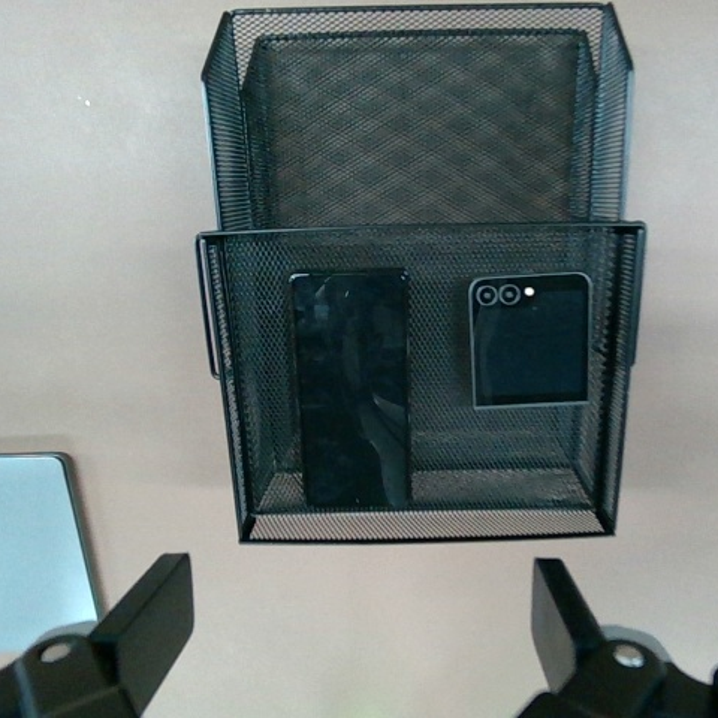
gripper approach offset of the slab near 350,386 (millimeters) ... 200
offset from gripper axis to the basket near 419,234 (millimeters) ... right 21, up 113
the slab near 350,386 left-right offset from the jaws (millimeters) ... left 22
the flip phone near 531,340 lateral displacement from the jaws (millimeters) ... right 88
axial distance tip to the flip phone near 531,340 (millimeters) ... 190
